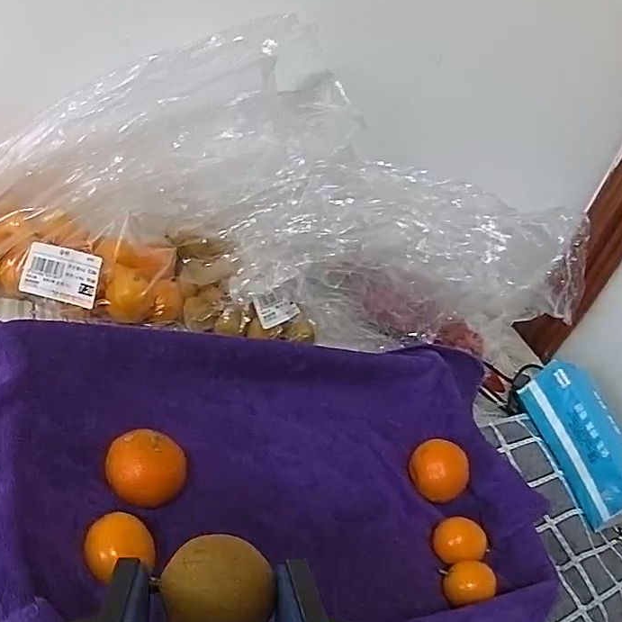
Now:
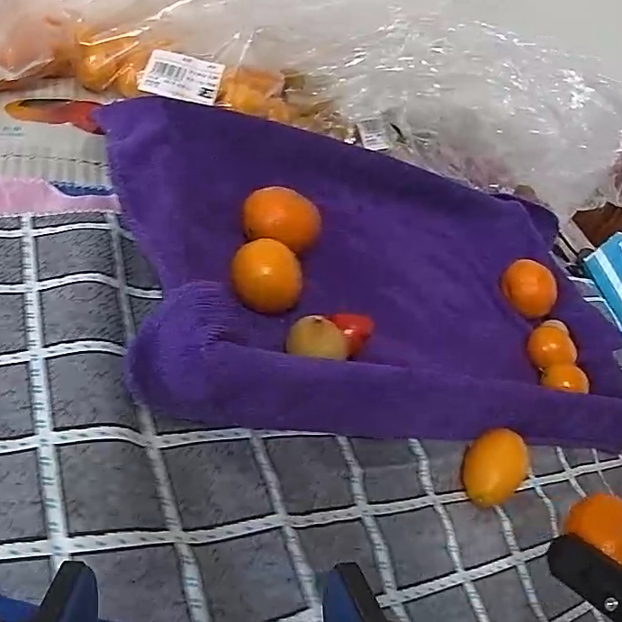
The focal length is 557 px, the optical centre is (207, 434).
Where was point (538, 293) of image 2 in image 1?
[446, 478]
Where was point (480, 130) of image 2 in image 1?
[392, 284]
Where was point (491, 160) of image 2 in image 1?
[406, 310]
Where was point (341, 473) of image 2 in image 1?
out of view
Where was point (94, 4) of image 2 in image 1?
out of view
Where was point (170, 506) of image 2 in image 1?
out of view
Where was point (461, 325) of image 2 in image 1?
[353, 537]
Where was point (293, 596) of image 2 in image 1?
out of view
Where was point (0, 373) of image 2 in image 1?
out of view
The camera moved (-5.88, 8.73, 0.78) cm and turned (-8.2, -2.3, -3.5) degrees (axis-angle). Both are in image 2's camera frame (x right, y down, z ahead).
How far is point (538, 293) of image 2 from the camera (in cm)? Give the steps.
Same point in image 1: (446, 478)
Lens distortion: too large to triangulate
Depth ≈ 32.2 cm
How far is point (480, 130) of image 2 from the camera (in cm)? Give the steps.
Same point in image 1: (392, 284)
Lens distortion: too large to triangulate
Depth ≈ 36.3 cm
